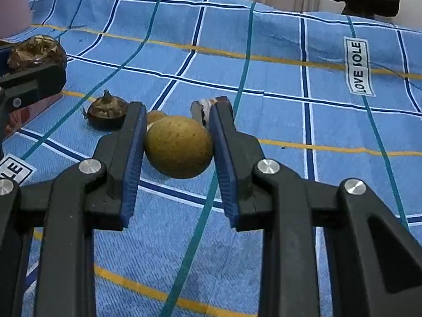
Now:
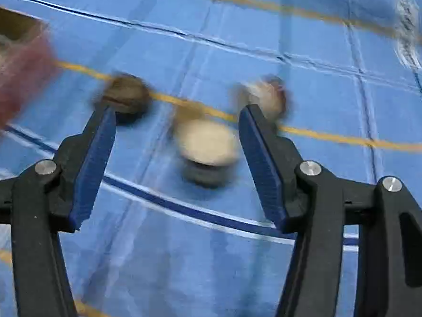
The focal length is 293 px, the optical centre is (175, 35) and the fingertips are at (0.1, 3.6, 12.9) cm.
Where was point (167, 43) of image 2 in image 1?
[148, 80]
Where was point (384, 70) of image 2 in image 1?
[333, 97]
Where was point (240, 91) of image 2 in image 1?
[197, 107]
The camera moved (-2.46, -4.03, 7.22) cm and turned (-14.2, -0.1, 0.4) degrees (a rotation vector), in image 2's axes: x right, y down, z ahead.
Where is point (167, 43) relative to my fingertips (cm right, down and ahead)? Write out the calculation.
Same point in image 1: (148, 80)
Lens distortion: small
Corrected for the turn = (148, 80) rotated by (14.2, 0.1, -0.4) degrees = (149, 7)
Shift in y = 7 - 43 = -36 px
Pixels from centre = 7 - 35 = -28 px
Depth = (focal length * move down - pixels from centre * move ahead) / shift = (293 * (-4.03) - (-28) * 7.22) / (-36) = (-1180.79 - (-202.16)) / (-36) = -978.63 / (-36) = 27.2 cm
Right of the camera = (x - centre x) * depth / focal length = (167 - 175) * 27.2 / 293 = -0.7 cm
Down from the camera = (y - centre y) * depth / focal length = (43 - 35) * 27.2 / 293 = 0.7 cm
From the fingertips = (right, down, depth) - fingertips = (-0.7, 0.7, 27.2) - (0.1, 3.6, 12.9) = (-0.8, -2.9, 14.3) cm
Between the fingers? no
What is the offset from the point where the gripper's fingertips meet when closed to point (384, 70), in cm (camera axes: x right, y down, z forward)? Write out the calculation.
Same point in image 1: (333, 97)
Lens distortion: too large to triangulate
Estimated depth ≈ 23.4 cm
Right of the camera ≈ 20.7 cm
Down from the camera ≈ 3.5 cm
From the fingertips = (right, down, depth) - fingertips = (20.7, 3.5, 23.4) - (0.1, 3.6, 12.9) = (20.6, -0.1, 10.5) cm
Between the fingers? no
